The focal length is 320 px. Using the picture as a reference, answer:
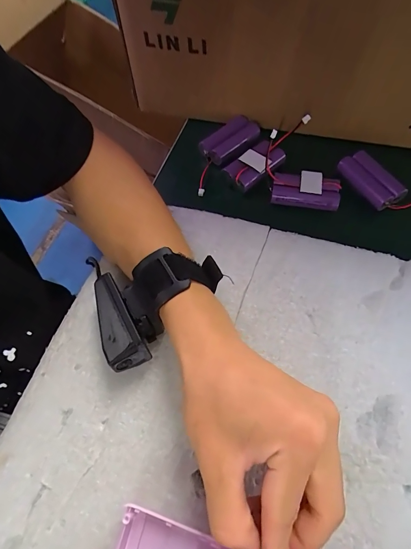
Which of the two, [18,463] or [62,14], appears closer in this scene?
[18,463]

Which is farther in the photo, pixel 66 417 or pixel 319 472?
pixel 66 417

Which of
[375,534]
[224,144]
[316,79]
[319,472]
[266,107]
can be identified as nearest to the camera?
[319,472]

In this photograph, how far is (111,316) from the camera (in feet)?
0.744

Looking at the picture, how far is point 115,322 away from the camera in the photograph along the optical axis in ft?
0.731

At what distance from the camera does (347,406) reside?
0.225 meters

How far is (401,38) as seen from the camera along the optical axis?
20.2 cm

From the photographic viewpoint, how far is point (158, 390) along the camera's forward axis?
23.4 cm

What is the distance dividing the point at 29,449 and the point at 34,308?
102mm

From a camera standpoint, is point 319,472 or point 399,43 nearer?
point 319,472

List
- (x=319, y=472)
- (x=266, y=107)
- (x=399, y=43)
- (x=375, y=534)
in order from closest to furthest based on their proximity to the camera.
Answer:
(x=319, y=472)
(x=375, y=534)
(x=399, y=43)
(x=266, y=107)

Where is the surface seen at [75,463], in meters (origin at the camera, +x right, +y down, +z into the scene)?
(-0.087, 0.126, 0.211)

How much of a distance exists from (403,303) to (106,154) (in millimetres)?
278

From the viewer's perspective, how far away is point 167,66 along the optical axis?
0.349 m

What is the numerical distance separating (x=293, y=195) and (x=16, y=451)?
310 millimetres

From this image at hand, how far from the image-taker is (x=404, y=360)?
0.237 meters

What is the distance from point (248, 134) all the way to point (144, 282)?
0.776 feet

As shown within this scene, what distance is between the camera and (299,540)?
159mm

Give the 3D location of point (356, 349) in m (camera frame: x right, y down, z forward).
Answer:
(0.116, 0.058, 0.244)

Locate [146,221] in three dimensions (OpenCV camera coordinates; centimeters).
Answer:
(-4.5, -4.1, 24.4)

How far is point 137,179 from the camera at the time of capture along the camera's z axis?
0.271m

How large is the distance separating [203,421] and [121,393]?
87mm

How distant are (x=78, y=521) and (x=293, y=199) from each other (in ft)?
1.010
